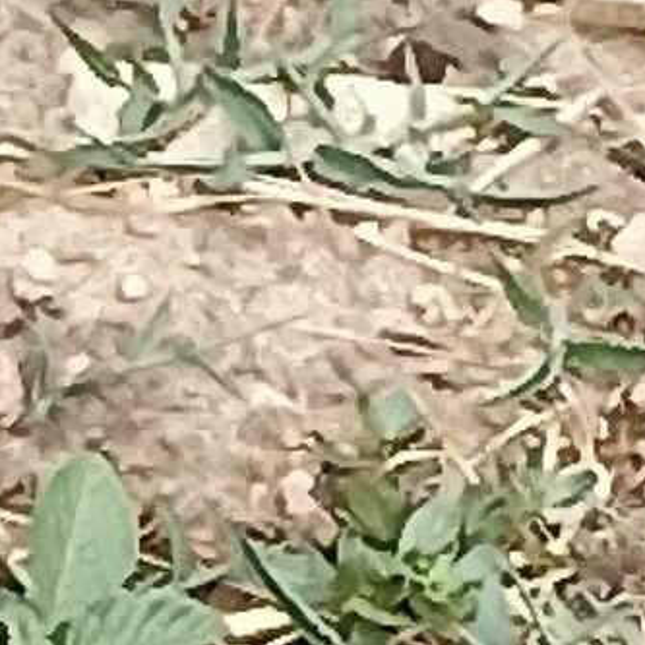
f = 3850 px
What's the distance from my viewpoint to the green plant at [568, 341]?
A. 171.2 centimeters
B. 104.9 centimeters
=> B
